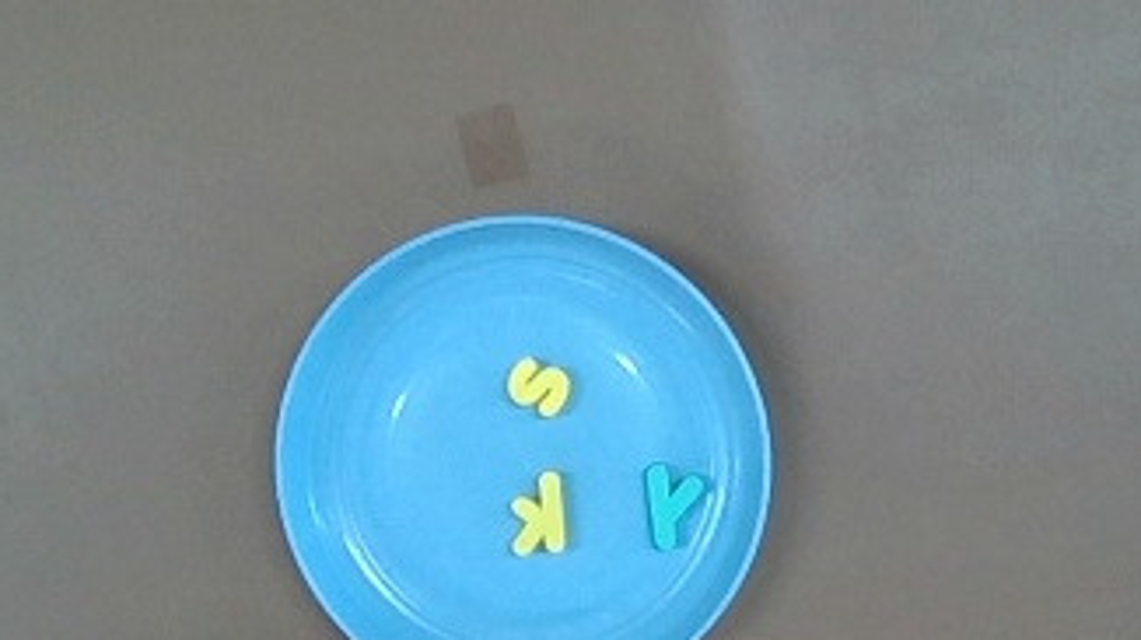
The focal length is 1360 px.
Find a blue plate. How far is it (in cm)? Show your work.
Position in the image: (505, 354)
Endpoints: (278, 463), (768, 463)
Span in pixels = 768 − 278 = 490 px
Actual span ≈ 19.6 cm
Distance = focal length × actual span / span in pixels = 1360 × 19.6 / 490 = 54.4 cm
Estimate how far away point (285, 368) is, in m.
0.56
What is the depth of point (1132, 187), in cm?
54.4
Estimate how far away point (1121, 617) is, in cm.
56.3
